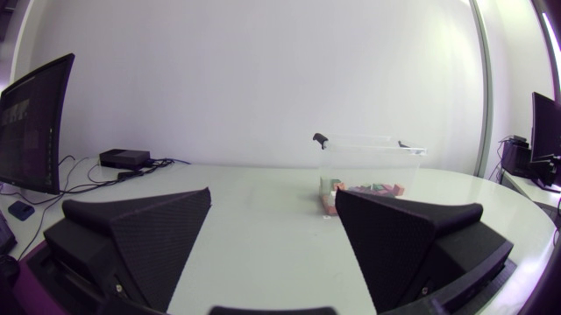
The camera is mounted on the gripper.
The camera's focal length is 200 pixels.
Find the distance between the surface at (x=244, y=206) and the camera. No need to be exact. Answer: ~0.49 meters.
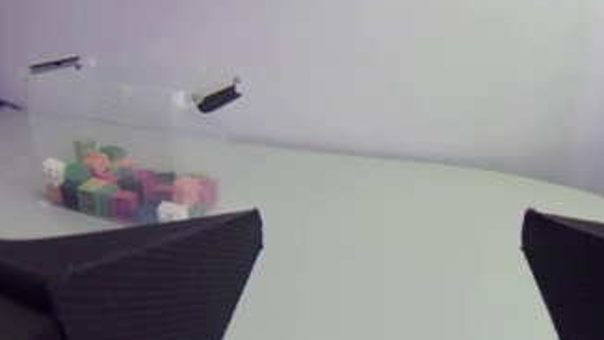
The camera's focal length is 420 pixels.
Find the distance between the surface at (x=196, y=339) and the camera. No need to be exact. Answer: ~0.08 meters.
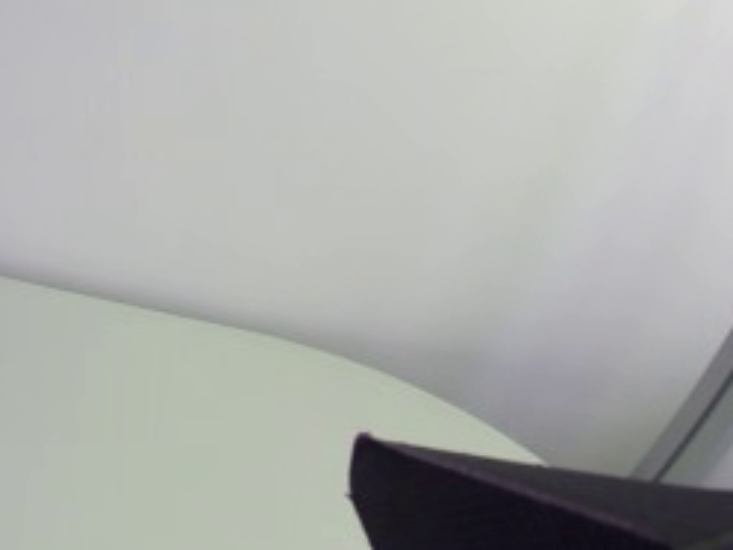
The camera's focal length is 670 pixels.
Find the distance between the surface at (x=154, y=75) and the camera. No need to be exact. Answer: ~0.56 meters.
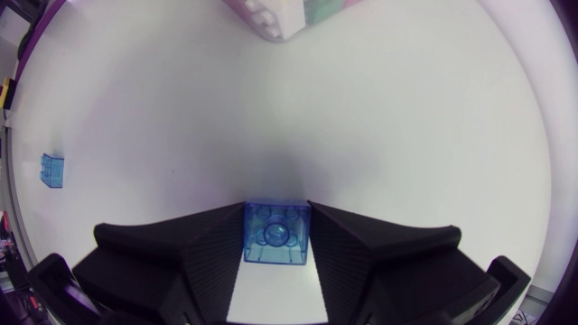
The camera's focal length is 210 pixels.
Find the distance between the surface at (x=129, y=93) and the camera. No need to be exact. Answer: ~0.13 meters.
